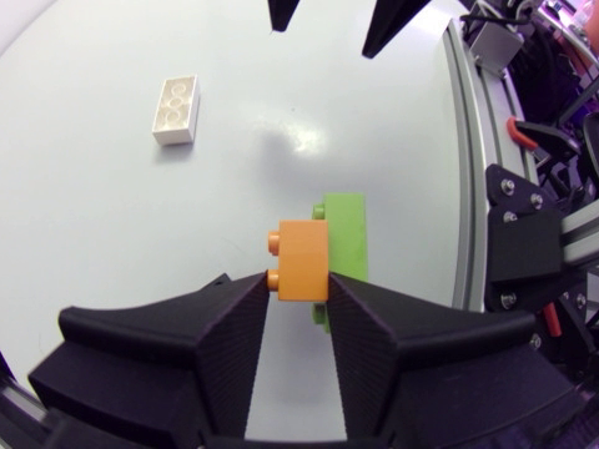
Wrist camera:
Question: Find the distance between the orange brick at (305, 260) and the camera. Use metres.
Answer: 0.123 m

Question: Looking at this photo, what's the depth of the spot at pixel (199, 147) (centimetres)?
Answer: 21.8 cm

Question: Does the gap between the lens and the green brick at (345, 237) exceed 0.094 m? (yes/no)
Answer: yes

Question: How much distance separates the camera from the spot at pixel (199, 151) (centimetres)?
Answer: 21.6 cm

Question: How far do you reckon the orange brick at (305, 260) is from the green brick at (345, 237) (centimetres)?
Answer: 2.8 cm

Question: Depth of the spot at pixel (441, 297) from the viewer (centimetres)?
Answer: 19.7 cm

